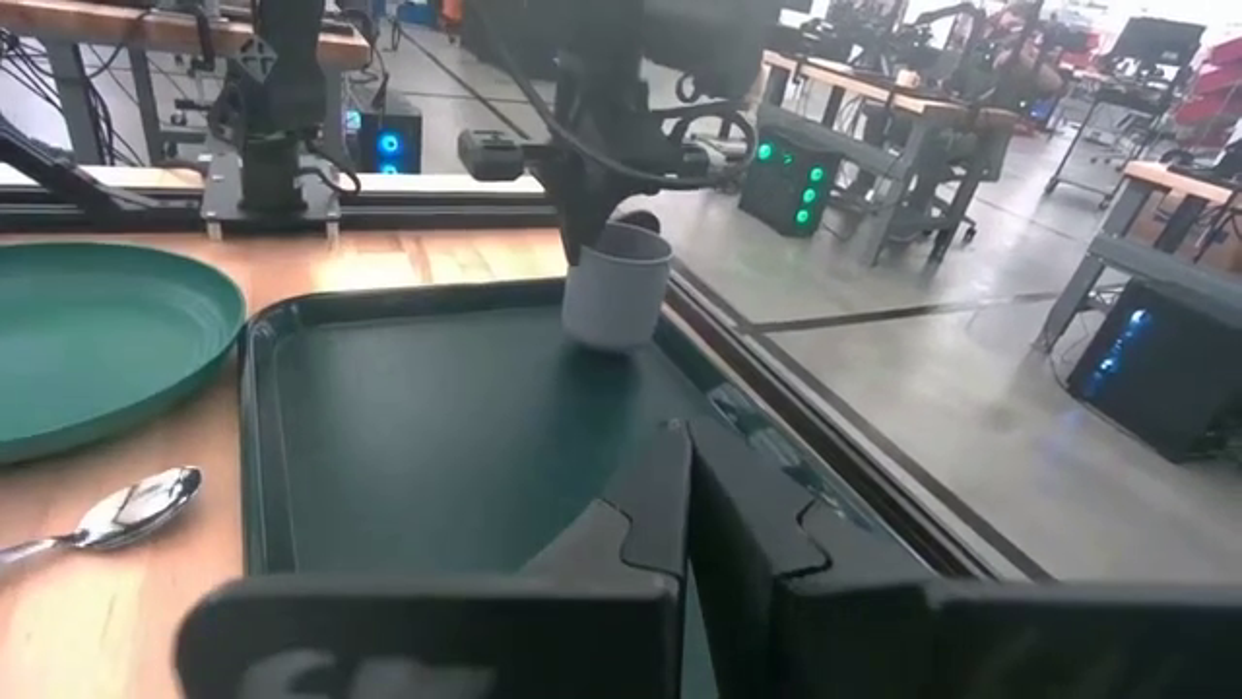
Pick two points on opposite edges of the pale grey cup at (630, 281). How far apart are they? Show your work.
True size ≈ 8.0 cm
Opposite edges: (571, 267), (664, 290)
Size in the image = √((664 − 571)² + (290 − 267)²) = 96 px
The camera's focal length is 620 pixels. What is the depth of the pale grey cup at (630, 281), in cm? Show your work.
Depth = focal length × true size / size in the image = 620 × 8.0 / 96 = 51.7 cm
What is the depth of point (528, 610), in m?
0.035
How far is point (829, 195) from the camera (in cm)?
365.5
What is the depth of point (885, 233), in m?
3.515
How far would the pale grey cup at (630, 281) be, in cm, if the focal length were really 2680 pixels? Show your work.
Depth = focal length × true size / size in the image = 2680 × 8.0 / 96 = 223.3 cm
